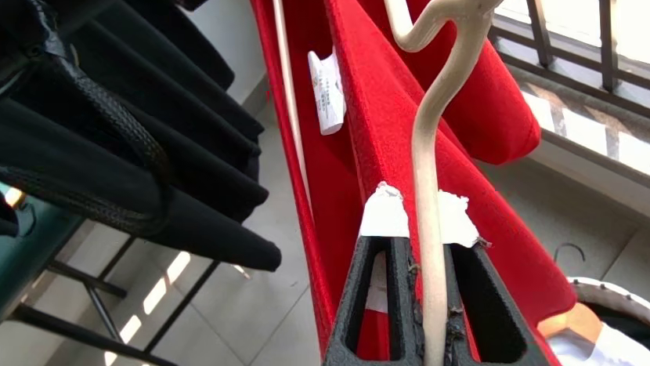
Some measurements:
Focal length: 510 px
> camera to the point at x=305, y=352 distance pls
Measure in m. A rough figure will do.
The camera is 1.36m from the point at x=305, y=352.
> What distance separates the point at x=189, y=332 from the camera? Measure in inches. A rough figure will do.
Close to 64in.
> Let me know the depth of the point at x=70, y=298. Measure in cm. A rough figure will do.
The point at x=70, y=298 sits about 182cm away.
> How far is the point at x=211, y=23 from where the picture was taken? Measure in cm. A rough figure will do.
About 164cm.
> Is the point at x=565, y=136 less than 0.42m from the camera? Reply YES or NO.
NO.
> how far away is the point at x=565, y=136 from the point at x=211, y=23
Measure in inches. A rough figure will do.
approx 45in
